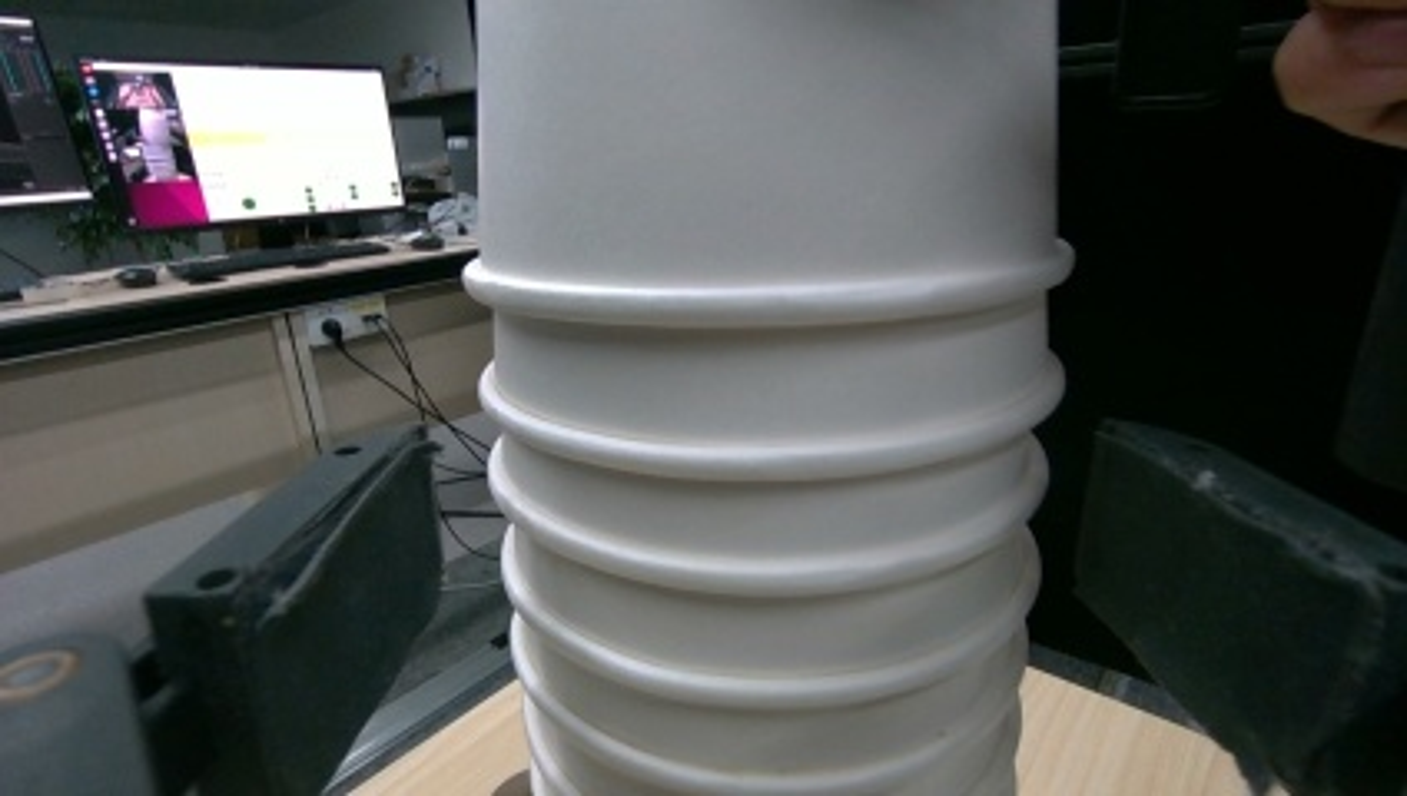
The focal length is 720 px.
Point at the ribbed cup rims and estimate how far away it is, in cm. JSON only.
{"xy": [771, 499], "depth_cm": 6.5}
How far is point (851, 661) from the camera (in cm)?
7.0
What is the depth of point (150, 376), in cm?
126.7
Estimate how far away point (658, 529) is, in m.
0.068
